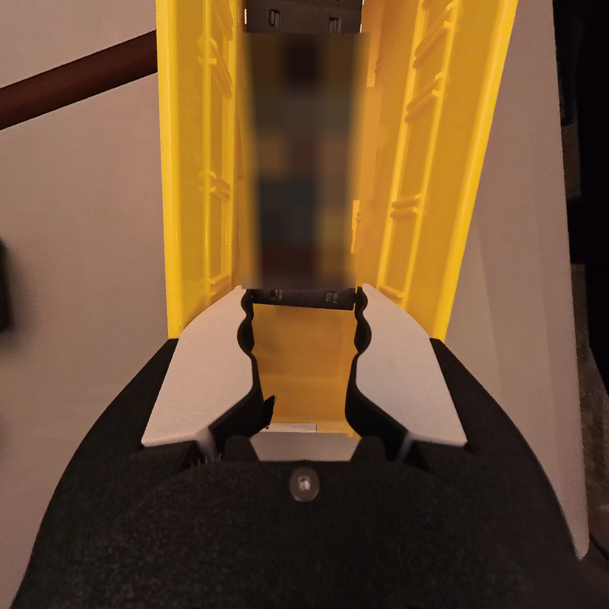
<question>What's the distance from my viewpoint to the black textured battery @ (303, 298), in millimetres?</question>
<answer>That's 136 millimetres.</answer>
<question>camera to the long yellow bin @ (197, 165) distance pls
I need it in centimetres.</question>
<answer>About 10.0 centimetres.</answer>
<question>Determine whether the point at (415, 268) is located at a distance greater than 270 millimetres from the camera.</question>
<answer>No.</answer>
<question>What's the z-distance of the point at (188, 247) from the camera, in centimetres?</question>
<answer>The point at (188, 247) sits about 10.1 centimetres away.</answer>
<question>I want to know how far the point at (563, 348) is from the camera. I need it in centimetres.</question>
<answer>About 22.9 centimetres from the camera.</answer>
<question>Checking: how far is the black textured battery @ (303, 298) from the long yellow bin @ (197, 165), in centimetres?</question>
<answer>Roughly 7.5 centimetres in a straight line.</answer>
